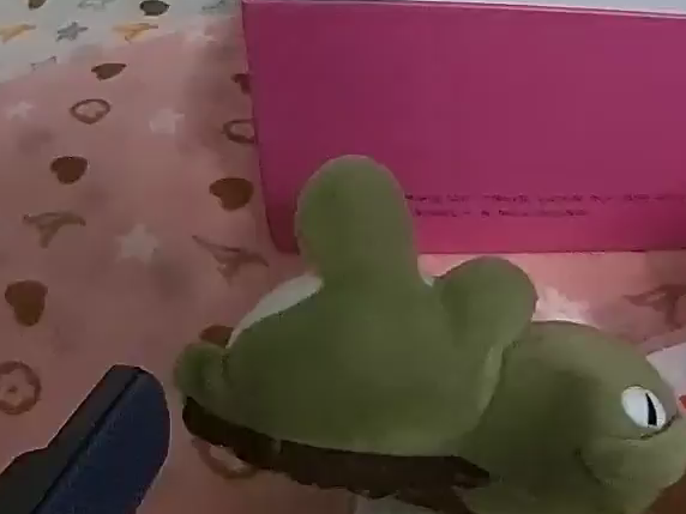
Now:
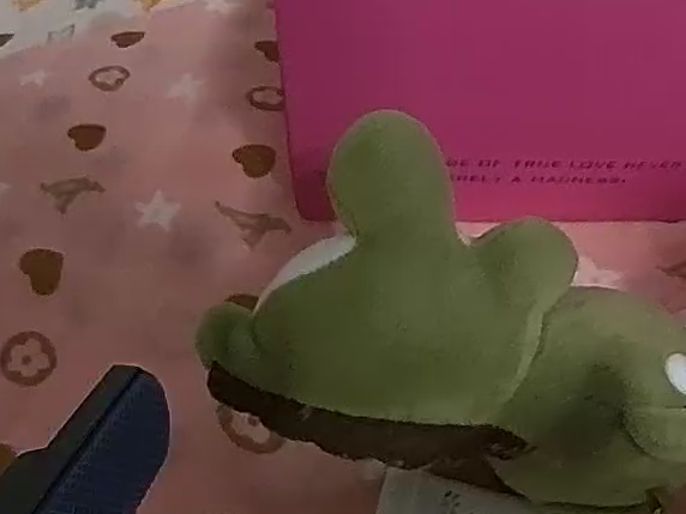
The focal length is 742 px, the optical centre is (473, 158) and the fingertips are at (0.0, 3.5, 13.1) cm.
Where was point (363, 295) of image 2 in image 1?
[329, 333]
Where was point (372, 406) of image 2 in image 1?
[339, 439]
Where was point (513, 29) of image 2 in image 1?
[478, 70]
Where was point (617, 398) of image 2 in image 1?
[575, 430]
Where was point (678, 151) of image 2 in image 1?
[644, 184]
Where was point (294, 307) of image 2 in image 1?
[264, 345]
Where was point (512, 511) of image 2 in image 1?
out of view
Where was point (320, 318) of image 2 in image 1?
[289, 356]
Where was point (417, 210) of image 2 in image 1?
[380, 253]
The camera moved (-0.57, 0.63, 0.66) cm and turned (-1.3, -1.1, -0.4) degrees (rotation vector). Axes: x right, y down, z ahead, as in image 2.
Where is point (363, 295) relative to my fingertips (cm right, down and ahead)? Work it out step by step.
Match in image 1: (329, 333)
Lens distortion: too large to triangulate
Depth by eye ≈ 15.2 cm
Right of the camera = (x − centre x) × depth / focal length = (363 − 473) × 15.2 / 742 = -2.3 cm
Down from the camera = (y − centre y) × depth / focal length = (295 − 158) × 15.2 / 742 = 2.8 cm
From the fingertips = (right, down, depth) − fingertips = (-2.3, 2.8, 15.2) − (0.0, 3.5, 13.1) = (-2.3, -0.7, 2.1) cm
Would closing now pinch that exact spot? no
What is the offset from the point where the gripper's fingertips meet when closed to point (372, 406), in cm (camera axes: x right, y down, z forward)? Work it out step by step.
Match in image 1: (339, 439)
Lens distortion: too large to triangulate
Depth by eye ≈ 14.9 cm
Right of the camera ≈ -2.1 cm
Down from the camera ≈ 5.2 cm
From the fingertips = (right, down, depth) − fingertips = (-2.1, 5.2, 14.9) − (0.0, 3.5, 13.1) = (-2.1, 1.7, 1.8) cm
Would closing now pinch that exact spot? no
